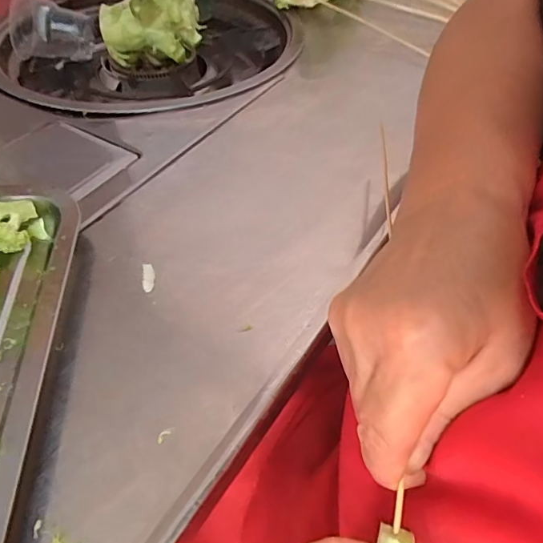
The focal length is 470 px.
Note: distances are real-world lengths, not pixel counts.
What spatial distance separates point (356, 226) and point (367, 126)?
0.415ft

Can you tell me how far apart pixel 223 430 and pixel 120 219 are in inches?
6.53

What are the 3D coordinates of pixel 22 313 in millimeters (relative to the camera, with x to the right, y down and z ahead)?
(-144, 25, 265)

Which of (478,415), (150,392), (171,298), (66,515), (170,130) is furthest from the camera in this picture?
(170,130)

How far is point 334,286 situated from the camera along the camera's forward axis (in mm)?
291

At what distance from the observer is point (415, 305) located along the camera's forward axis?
0.526 ft

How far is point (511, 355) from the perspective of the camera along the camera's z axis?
6.63 inches

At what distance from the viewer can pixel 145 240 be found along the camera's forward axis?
0.305 m

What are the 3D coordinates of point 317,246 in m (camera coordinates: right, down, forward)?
(0.030, -0.016, 0.311)

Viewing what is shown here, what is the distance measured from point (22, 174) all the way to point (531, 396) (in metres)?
0.361

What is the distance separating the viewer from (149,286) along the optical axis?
0.921 ft

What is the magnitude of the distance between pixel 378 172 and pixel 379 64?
0.184 m

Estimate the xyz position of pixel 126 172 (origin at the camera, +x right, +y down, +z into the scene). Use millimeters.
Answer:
(-111, -75, 356)

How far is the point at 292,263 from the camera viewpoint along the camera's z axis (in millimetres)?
301

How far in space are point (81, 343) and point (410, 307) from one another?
0.603 feet

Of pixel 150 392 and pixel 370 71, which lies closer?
pixel 150 392

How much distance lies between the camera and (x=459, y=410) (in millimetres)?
176

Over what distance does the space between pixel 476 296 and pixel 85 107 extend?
365mm

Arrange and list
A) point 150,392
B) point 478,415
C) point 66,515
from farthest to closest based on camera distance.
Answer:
point 150,392 → point 66,515 → point 478,415

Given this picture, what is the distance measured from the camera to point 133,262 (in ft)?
0.967

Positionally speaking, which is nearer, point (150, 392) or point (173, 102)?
point (150, 392)

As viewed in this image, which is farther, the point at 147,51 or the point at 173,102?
the point at 147,51

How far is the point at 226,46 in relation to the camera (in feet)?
1.744
